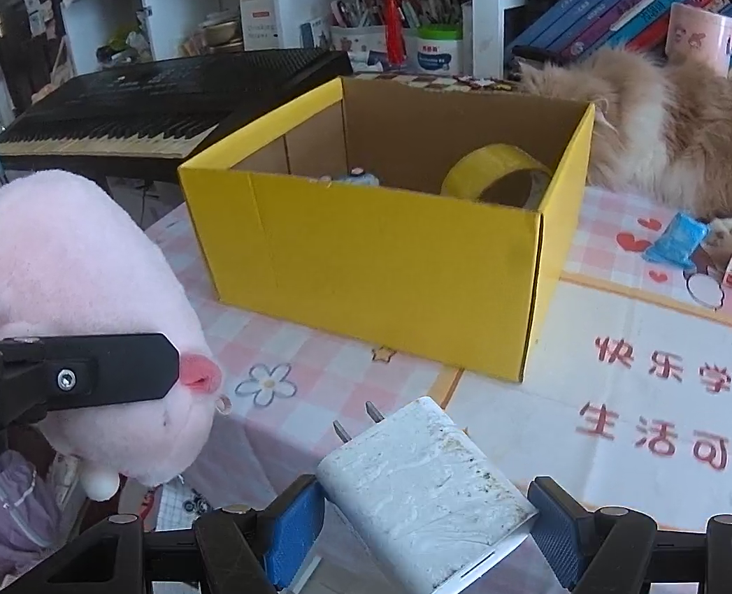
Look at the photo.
[INFO] estimated 3D distance, the spot at pixel x=513, y=581 to the spot at pixel x=230, y=112: 71.2 cm
[INFO] the spot at pixel x=230, y=112 distance to camera: 73.4 cm
[INFO] farther from viewpoint the spot at pixel x=340, y=310 vs the spot at pixel x=418, y=272: the spot at pixel x=340, y=310
